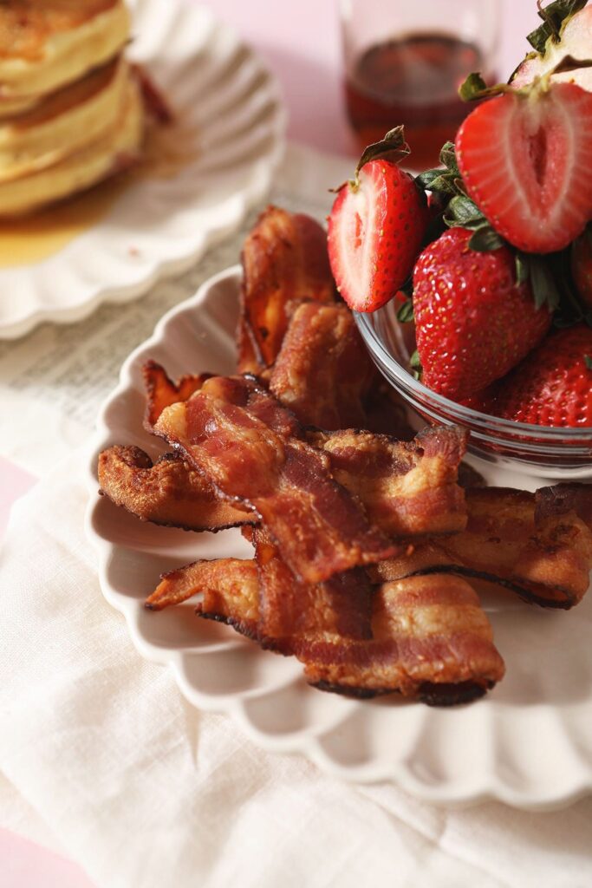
the strawberry green leaf at (x=543, y=284) depth - 35.8 centimeters
camera-to-crispy bacon at (x=397, y=650) distance - 33.5 centimeters
the strawberry stem at (x=386, y=148) depth - 37.5 centimeters
